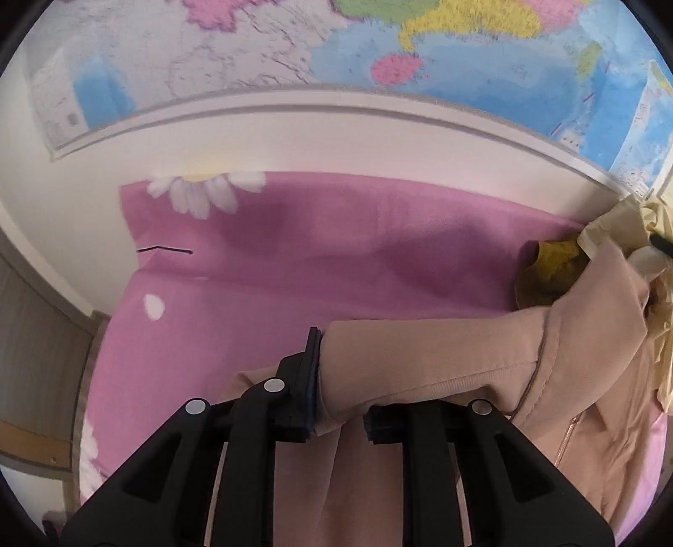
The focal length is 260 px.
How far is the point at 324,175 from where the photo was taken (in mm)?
228

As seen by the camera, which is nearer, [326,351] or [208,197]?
[326,351]

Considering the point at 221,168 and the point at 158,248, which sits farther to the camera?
the point at 158,248

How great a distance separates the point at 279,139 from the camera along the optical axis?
7.86 inches

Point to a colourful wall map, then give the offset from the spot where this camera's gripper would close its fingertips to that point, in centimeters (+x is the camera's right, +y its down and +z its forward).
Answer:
[378, 51], offset (3.0, -18.9, 0.0)

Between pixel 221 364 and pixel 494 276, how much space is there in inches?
11.85

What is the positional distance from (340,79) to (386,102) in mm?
39

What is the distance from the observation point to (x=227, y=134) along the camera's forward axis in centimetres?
19.5

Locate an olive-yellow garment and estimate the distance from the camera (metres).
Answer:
(550,260), 0.218 metres

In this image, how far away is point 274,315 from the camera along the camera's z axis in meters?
0.227

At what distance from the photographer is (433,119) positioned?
0.560 ft

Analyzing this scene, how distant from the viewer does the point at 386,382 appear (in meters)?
0.073

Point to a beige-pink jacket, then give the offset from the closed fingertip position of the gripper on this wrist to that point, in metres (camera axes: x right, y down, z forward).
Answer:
(442,357), offset (0.034, -0.008, -0.056)

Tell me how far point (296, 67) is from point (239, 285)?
20.6 centimetres

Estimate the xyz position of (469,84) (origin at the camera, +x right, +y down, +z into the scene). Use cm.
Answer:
(10.0, -14.1, 13.8)

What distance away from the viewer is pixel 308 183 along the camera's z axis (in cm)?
22.9

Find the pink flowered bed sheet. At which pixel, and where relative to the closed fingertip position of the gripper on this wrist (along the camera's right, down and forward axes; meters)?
(294, 272), offset (-0.045, -0.034, 0.145)

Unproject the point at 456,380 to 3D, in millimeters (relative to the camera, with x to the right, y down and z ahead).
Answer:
(37, 33, 68)

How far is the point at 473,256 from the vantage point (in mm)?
252

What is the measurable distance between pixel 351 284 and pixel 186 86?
0.253 metres

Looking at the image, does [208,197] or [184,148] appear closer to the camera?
[184,148]
